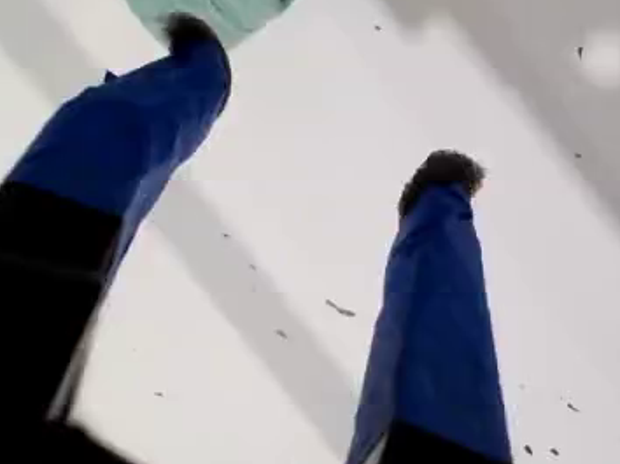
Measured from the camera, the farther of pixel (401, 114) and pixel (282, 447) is pixel (282, 447).
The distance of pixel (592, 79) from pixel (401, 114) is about 0.052 metres.
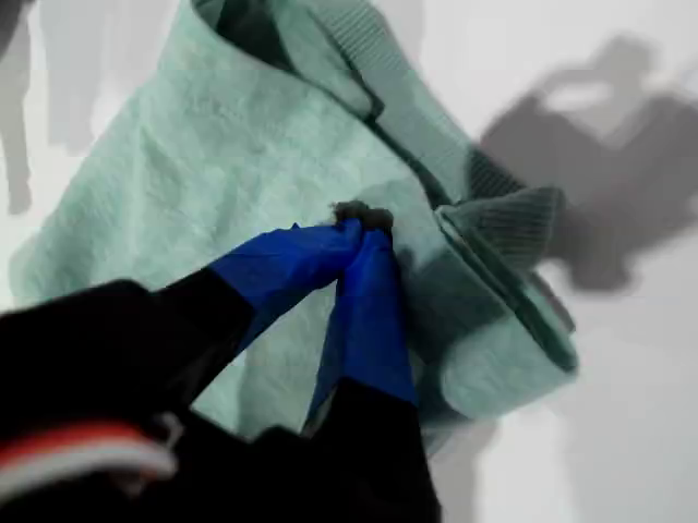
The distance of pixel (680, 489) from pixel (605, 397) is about 0.031 metres.
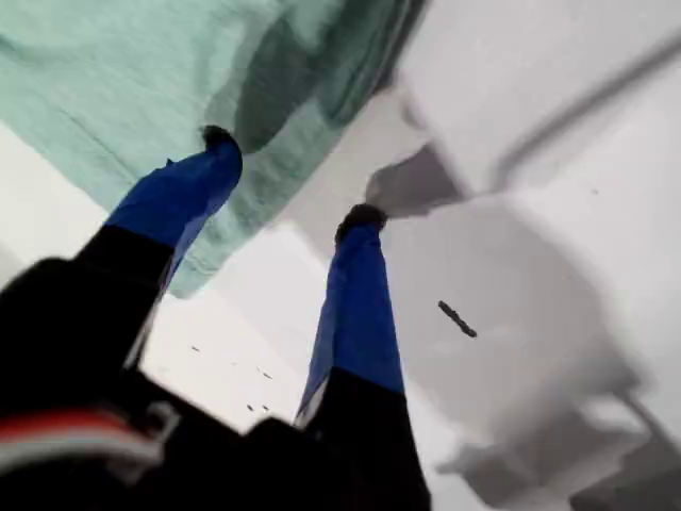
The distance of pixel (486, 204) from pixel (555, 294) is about 0.034 metres.
